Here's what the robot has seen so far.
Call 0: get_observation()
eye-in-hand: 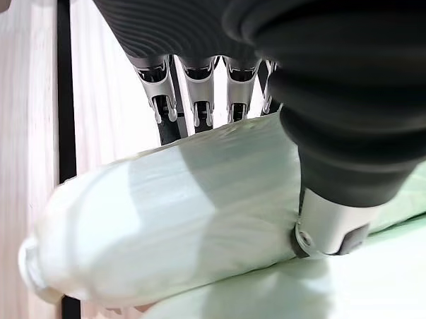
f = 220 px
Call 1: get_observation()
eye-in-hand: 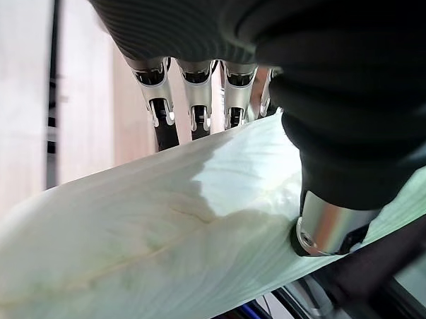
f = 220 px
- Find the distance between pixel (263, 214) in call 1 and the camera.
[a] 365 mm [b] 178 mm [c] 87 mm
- c
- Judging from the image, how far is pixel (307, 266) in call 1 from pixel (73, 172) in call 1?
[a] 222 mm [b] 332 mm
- a
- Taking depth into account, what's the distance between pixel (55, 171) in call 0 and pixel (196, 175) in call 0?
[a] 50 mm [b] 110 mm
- b
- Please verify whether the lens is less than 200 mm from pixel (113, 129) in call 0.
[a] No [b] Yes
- b
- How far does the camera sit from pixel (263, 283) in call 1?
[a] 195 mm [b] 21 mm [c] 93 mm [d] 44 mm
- c
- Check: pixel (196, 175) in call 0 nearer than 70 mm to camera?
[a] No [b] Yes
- a
